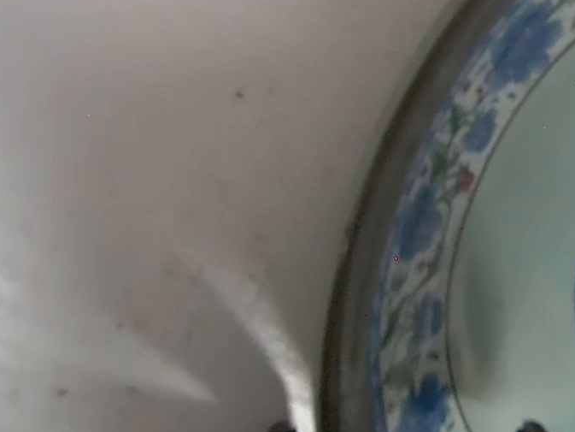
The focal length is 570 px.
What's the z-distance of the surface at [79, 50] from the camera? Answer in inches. Roughly 3.0 inches
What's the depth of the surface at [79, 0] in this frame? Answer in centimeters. Roughly 7.3 centimeters
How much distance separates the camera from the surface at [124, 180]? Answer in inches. Roughly 3.3 inches
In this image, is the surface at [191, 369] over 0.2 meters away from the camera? No
